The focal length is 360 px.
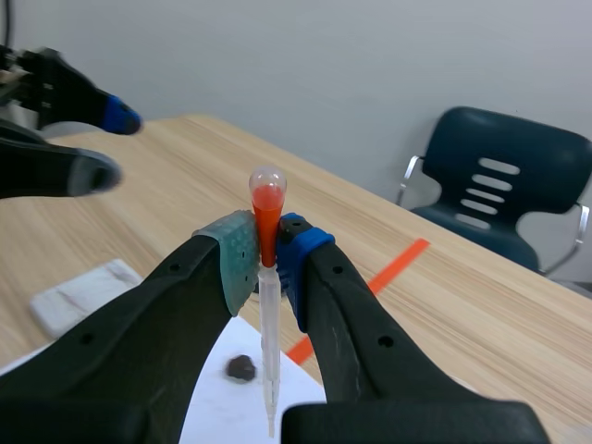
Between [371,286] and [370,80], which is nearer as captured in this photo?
[371,286]

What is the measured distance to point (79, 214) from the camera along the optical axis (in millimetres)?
525

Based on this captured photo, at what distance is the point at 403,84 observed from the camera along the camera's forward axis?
43.58 inches

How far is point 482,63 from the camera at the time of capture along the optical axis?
1.042 m

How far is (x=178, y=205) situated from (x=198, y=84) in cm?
71.7

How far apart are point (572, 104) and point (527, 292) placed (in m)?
0.868

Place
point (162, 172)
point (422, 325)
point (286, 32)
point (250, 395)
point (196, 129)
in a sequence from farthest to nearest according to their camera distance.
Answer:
point (286, 32) → point (196, 129) → point (162, 172) → point (422, 325) → point (250, 395)

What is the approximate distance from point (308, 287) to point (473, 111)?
3.791ft

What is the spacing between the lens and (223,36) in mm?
1066

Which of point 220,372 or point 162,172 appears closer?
point 220,372

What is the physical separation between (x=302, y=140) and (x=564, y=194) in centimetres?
80.3

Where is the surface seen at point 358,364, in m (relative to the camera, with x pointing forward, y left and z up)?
(0.061, -0.010, -0.025)

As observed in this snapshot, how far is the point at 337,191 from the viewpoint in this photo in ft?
2.270

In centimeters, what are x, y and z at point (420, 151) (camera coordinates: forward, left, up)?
(122.2, -40.1, 23.3)

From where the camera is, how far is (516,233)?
117.2 centimetres

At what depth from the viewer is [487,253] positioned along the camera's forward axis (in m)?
0.582

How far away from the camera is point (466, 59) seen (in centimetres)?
104.3
